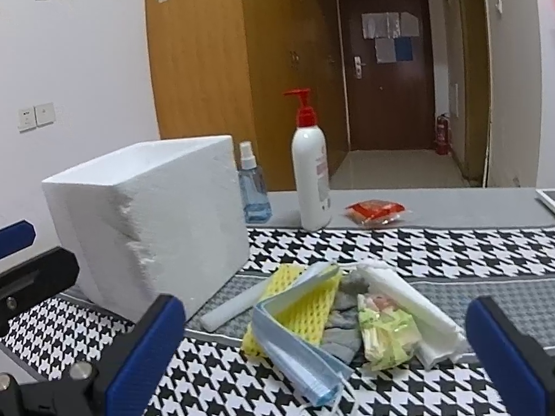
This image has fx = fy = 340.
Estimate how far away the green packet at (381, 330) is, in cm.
25.6
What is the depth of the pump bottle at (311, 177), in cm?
47.7
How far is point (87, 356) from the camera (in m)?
0.251
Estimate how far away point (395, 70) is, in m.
3.601
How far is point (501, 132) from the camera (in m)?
1.710
